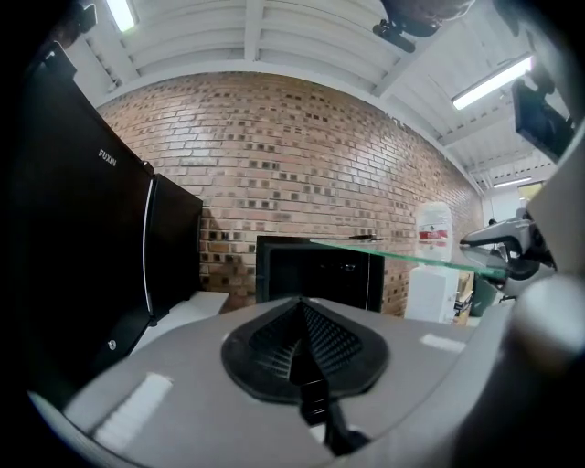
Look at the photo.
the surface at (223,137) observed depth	69 centimetres
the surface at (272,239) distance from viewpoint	36 centimetres
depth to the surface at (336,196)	84 centimetres
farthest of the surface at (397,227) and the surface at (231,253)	the surface at (397,227)
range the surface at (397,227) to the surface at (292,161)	93 centimetres
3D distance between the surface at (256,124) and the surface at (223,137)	22 centimetres
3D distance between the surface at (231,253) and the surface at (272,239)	43 centimetres
